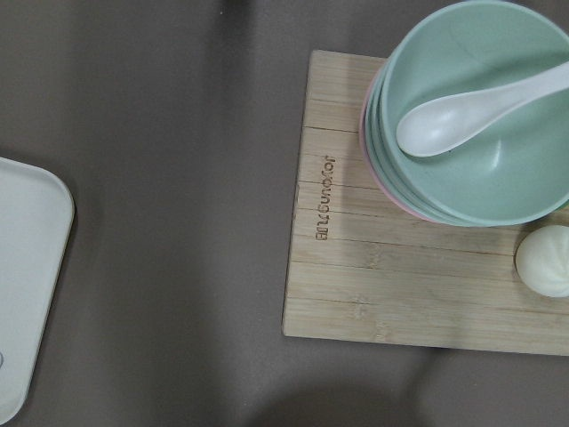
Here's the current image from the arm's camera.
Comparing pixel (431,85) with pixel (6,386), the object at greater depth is pixel (6,386).
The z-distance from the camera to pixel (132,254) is 34.9 cm.
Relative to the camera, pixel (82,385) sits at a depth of 35.6 cm.
